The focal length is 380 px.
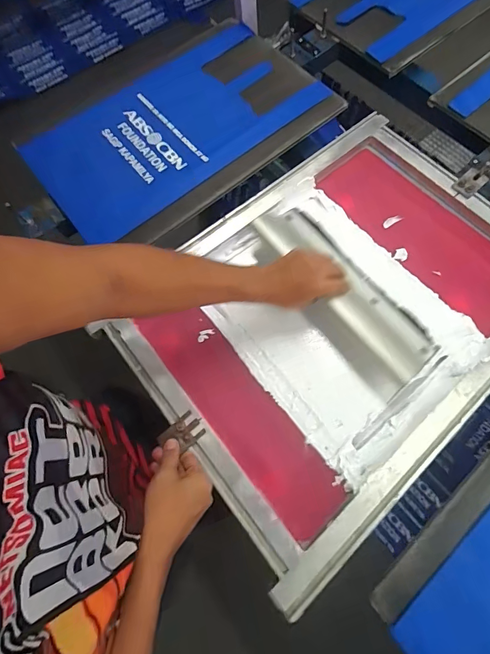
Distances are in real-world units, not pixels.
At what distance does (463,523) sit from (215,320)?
0.44 metres

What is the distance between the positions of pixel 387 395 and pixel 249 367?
0.20 meters

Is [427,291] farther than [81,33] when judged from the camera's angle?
No

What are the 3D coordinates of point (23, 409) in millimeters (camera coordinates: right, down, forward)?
(-142, 48, 263)

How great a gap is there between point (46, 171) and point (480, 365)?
2.819 feet

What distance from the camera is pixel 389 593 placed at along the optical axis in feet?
1.73

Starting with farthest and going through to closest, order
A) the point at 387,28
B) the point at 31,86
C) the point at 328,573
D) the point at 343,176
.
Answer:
the point at 31,86 > the point at 387,28 > the point at 343,176 > the point at 328,573

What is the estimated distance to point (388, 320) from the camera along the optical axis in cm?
57.0

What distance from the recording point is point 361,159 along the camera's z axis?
26.88 inches

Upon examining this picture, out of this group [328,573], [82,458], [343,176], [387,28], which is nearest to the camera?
[82,458]

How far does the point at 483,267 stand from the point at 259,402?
45.2 cm

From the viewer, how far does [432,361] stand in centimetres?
56.8

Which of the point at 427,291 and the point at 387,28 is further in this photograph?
the point at 387,28

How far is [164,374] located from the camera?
1.919 ft

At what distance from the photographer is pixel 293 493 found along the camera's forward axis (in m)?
0.54

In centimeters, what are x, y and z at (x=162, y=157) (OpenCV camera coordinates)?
(-16.9, -35.6, 74.2)

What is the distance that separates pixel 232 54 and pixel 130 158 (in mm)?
365

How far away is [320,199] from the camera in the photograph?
672 millimetres

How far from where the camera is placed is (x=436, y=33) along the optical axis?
773mm

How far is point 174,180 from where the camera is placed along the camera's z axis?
72.7 centimetres

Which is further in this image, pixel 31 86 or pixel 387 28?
pixel 31 86

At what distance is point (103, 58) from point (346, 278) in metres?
2.31

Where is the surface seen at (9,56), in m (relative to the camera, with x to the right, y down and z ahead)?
(-1.323, -1.537, 1.995)
